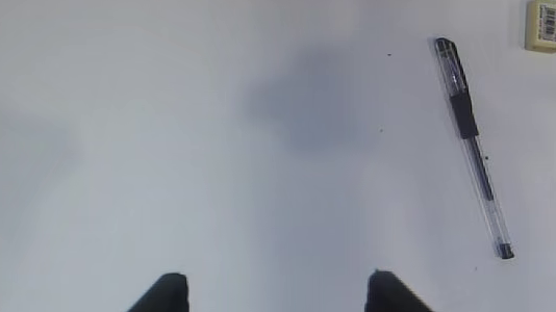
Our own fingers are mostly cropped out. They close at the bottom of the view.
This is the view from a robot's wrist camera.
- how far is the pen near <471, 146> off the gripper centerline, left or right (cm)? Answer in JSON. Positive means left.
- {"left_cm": -13.1}
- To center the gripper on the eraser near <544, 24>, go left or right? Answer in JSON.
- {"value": "right"}
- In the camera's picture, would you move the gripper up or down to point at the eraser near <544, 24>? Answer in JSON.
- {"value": "up"}
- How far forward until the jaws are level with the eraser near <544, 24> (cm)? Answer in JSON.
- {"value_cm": 25.9}
